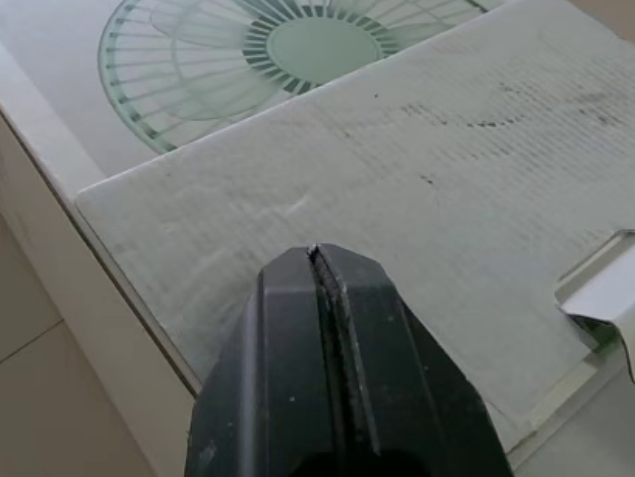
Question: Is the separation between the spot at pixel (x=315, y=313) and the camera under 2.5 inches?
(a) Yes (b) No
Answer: b

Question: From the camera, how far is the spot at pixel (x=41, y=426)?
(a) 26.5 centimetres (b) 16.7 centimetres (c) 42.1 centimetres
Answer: b

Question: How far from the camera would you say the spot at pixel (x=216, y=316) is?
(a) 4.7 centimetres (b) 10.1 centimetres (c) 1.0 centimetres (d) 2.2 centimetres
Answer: b

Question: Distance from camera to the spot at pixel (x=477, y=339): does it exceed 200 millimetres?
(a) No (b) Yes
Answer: a

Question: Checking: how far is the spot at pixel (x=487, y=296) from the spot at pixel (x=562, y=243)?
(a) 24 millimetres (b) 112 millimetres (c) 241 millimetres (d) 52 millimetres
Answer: a

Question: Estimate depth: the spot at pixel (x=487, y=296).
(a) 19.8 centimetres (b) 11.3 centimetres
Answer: b

